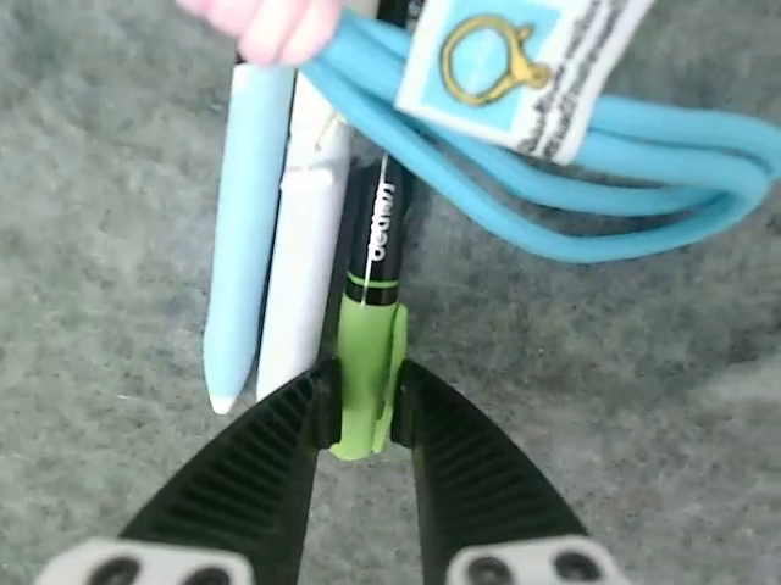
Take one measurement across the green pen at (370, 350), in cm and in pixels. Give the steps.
True span ≈ 6.7 cm
Endpoints: (365, 457), (381, 159)
Span in the image = √((381 − 365)² + (457 − 159)²) = 298 px
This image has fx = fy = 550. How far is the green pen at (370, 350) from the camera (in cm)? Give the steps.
Depth = focal length × true span / span in the image = 550 × 6.7 / 298 = 12.4 cm
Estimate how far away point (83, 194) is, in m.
0.113
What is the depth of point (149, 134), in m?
0.109
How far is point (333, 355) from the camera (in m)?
0.126
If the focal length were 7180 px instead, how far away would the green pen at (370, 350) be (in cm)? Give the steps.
Depth = focal length × true span / span in the image = 7180 × 6.7 / 298 = 161.4 cm
